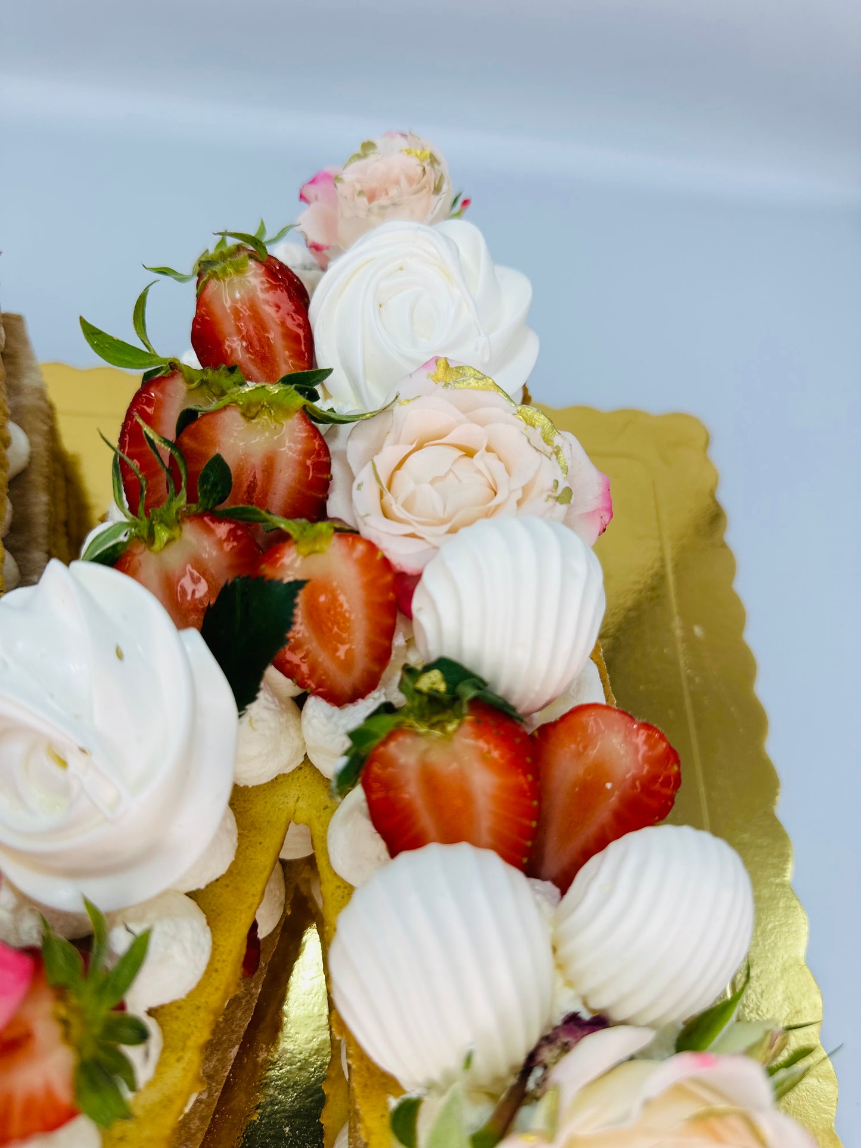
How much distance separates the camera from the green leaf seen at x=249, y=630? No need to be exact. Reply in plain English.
The range from the camera to the green leaf seen at x=249, y=630 is 24 centimeters.
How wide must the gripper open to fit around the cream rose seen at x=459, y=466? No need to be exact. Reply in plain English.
The width across the cream rose seen at x=459, y=466 works out to 5 centimeters.
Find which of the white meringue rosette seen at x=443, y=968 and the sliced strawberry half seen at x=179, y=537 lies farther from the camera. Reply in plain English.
From the camera's viewpoint, the farther of the white meringue rosette seen at x=443, y=968 and the sliced strawberry half seen at x=179, y=537 is the sliced strawberry half.
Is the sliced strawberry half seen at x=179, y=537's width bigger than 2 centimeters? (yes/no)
yes
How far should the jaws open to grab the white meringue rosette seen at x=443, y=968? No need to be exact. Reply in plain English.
The estimated width of the white meringue rosette seen at x=443, y=968 is 4 centimeters.
